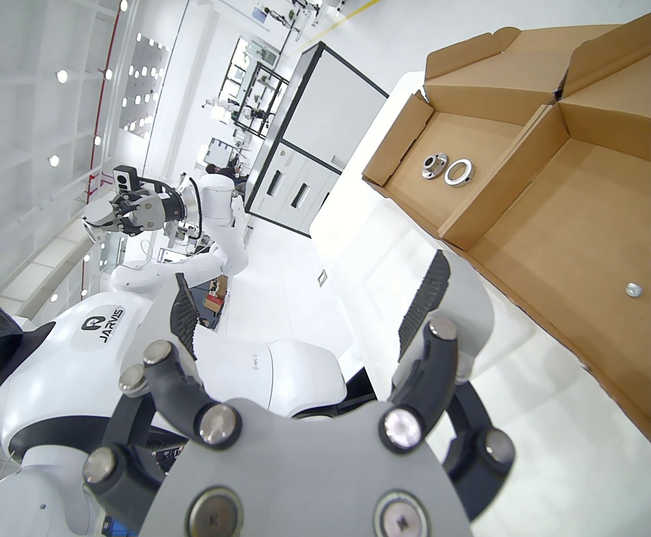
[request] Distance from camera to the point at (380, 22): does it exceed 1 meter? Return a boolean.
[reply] True
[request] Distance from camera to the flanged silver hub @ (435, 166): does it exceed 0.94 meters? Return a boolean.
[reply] False
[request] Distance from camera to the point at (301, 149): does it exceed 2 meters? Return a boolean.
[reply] False
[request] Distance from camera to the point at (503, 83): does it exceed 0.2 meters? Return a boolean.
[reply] True
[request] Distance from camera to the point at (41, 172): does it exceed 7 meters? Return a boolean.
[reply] False
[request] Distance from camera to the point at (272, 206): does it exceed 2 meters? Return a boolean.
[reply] False
